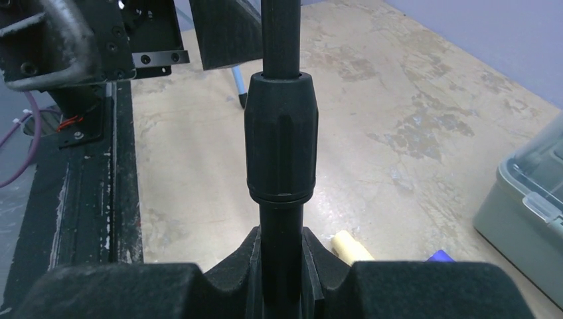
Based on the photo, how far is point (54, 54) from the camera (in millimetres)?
124

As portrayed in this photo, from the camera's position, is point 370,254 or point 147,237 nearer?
point 370,254

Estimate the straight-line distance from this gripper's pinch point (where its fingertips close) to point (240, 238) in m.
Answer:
0.24

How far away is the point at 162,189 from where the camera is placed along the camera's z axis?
423 millimetres

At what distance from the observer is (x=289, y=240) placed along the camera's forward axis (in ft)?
0.34

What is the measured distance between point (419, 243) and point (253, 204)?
0.712 ft

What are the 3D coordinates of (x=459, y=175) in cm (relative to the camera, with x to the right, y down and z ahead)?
(24.9, 1.9, 41.3)

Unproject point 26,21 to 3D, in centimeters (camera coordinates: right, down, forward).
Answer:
(-11.0, -6.0, 12.1)

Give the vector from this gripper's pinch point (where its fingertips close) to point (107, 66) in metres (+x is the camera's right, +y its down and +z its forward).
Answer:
(-0.100, -0.091, 0.016)

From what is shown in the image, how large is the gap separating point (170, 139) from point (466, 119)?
0.51 metres

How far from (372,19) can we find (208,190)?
627mm

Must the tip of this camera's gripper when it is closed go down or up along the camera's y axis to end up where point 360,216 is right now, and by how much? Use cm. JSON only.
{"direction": "down", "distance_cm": 3.5}

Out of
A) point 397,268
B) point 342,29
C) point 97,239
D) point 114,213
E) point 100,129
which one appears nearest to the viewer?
point 397,268

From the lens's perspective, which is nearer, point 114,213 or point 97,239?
point 97,239

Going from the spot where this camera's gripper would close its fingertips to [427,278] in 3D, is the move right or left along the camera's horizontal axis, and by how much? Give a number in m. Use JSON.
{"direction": "right", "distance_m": 0.018}

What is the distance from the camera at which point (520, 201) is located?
0.27 meters

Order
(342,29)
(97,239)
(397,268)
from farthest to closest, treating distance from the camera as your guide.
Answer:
1. (342,29)
2. (97,239)
3. (397,268)

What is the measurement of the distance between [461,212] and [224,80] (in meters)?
0.48

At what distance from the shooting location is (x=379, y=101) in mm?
530

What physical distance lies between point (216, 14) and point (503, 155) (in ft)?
1.52

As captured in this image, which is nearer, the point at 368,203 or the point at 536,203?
the point at 536,203

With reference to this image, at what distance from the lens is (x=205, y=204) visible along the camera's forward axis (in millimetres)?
402

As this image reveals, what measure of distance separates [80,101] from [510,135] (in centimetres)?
73.2

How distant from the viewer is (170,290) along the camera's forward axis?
3.2 cm

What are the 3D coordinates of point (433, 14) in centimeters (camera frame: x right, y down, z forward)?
(35.4, -35.8, 68.8)

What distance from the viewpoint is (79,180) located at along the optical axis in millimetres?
433

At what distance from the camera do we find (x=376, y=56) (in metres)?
0.63
